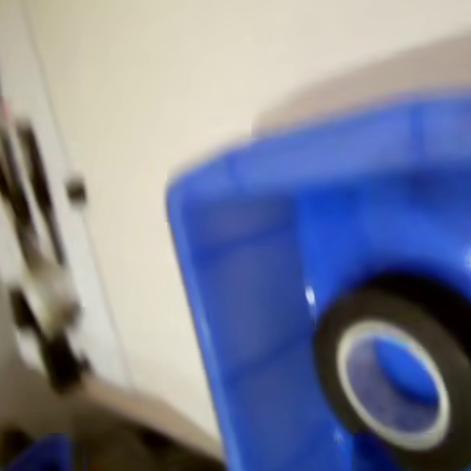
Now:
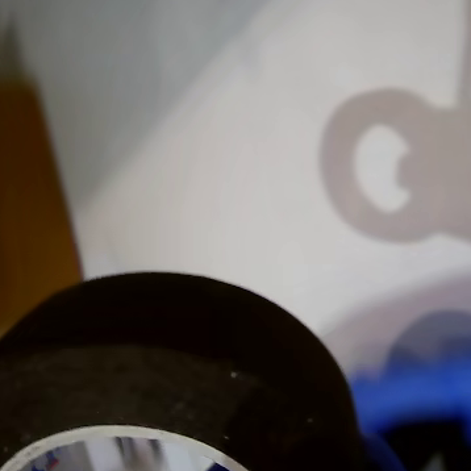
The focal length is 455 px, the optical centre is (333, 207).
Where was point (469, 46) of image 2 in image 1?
out of view
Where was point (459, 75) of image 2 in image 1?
out of view
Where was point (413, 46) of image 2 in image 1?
out of view
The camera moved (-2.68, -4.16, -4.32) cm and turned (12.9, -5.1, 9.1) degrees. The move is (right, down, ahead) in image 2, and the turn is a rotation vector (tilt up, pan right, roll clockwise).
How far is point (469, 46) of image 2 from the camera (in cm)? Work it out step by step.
In image 1: out of view, so can't triangulate
Depth ≈ 17.0 cm
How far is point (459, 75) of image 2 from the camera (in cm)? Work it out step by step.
In image 1: out of view, so can't triangulate
Depth ≈ 17.5 cm
